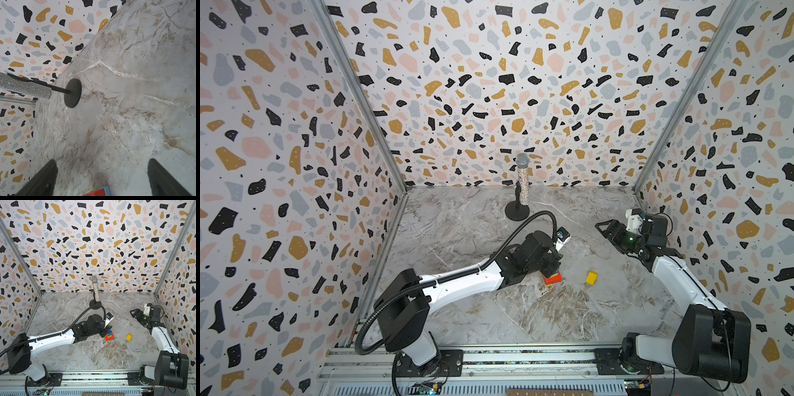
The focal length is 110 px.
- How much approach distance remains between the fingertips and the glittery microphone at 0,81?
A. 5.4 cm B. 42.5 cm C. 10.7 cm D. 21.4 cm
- D. 21.4 cm
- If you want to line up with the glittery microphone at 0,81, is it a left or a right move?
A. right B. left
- B. left
